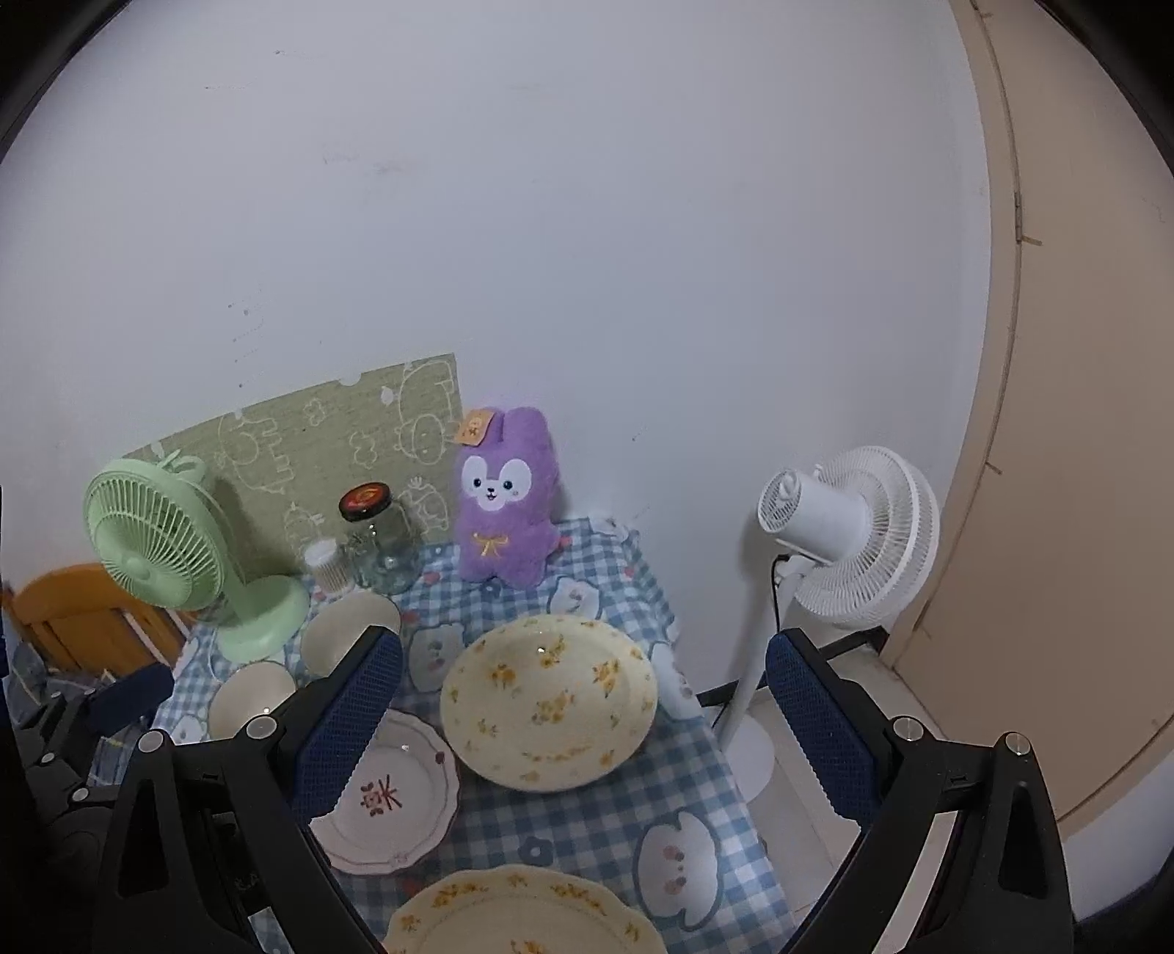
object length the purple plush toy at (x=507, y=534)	8 inches
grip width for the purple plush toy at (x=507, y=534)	4 inches
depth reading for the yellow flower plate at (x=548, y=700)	17 inches
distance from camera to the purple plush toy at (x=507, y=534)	21 inches
